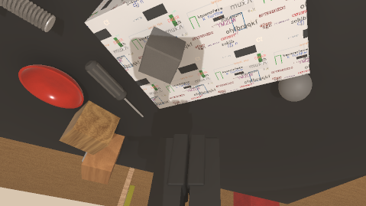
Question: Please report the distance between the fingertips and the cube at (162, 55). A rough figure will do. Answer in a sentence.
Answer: Measured at the fingertips, my distance to the cube at (162, 55) is 9 centimetres.

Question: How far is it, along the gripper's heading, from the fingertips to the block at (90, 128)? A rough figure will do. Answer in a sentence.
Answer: Only counting the approach direction, the block at (90, 128) is forward of the fingertip plane by 14 centimetres.

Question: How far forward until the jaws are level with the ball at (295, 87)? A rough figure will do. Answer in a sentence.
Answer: Moving straight along its axis, the tool tip reaches the level of the ball at (295, 87) after 13 centimetres.

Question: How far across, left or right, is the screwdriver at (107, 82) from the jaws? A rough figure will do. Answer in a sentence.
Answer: The TCP must translate sideways to align with the screwdriver at (107, 82), by 13 centimetres left.

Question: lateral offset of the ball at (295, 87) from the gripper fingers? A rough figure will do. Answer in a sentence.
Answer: The horizontal offset in the image from the tool tip to the ball at (295, 87) is 11 centimetres right.

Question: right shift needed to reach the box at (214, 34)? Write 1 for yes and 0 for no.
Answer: 1

